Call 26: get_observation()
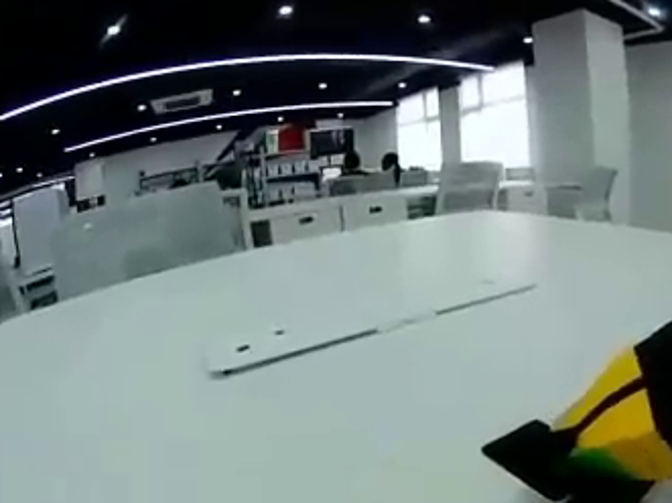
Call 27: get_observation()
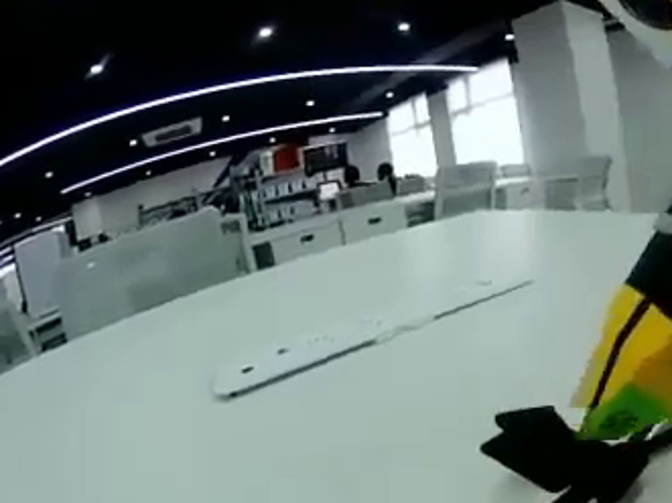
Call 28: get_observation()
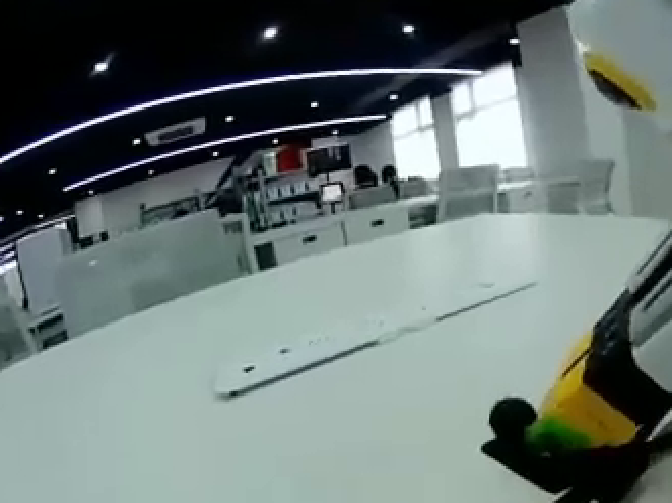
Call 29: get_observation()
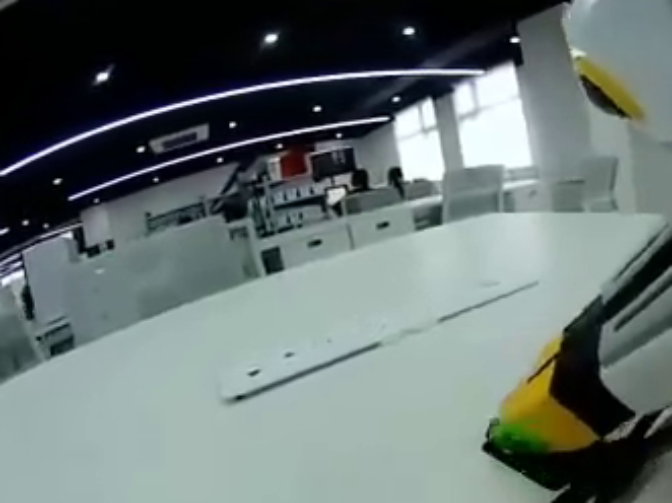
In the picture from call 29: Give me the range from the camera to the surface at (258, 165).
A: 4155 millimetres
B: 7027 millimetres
B
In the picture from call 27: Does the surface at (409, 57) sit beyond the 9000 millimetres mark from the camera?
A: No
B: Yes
A
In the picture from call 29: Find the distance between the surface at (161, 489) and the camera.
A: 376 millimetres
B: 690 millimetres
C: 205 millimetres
C
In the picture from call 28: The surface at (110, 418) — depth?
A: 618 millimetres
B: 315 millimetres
B
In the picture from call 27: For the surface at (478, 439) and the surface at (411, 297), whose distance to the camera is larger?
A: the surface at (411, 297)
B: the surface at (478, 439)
A
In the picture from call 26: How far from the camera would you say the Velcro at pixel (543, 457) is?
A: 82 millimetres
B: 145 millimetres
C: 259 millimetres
B
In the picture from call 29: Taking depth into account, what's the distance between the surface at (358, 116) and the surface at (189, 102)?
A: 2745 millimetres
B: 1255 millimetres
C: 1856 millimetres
A
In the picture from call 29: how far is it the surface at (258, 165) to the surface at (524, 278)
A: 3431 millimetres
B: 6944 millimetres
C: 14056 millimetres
B
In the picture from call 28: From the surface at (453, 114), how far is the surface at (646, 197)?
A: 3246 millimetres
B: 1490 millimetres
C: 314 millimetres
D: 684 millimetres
A
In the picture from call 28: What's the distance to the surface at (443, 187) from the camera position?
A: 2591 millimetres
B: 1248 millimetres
A
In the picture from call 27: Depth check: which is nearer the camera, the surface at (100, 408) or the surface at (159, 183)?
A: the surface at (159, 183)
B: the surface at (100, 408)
B
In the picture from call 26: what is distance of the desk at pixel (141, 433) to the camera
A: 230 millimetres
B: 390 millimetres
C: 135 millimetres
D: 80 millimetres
A
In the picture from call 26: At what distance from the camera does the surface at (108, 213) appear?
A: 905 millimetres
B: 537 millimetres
A
